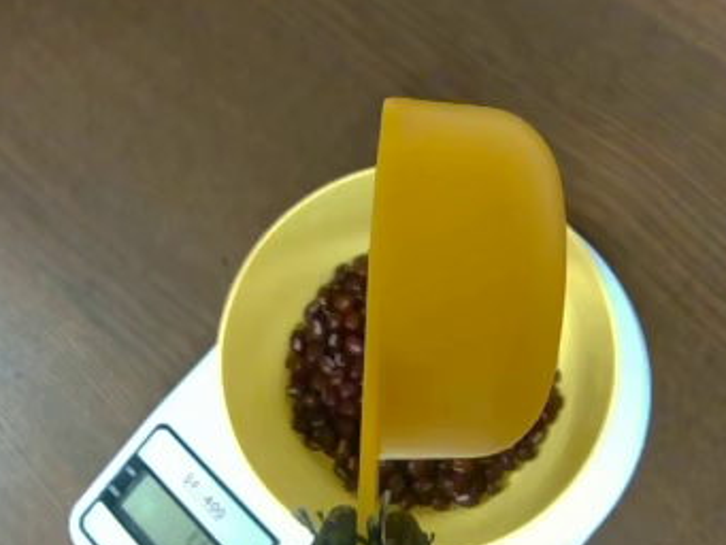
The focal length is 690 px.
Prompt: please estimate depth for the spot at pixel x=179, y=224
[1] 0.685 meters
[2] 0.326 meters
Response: [2]

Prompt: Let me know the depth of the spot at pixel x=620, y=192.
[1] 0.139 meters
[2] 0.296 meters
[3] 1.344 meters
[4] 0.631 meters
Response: [2]

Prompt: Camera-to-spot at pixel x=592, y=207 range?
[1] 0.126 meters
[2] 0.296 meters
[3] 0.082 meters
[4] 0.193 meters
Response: [2]

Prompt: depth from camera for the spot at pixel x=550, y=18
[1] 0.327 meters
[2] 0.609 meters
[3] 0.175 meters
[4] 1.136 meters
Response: [1]

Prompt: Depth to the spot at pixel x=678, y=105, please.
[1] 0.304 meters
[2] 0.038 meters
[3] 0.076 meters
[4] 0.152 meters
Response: [1]

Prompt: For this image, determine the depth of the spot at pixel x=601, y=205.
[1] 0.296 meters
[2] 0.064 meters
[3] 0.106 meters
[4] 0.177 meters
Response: [1]

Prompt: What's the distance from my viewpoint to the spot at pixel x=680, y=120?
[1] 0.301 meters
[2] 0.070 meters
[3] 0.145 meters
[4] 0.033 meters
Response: [1]

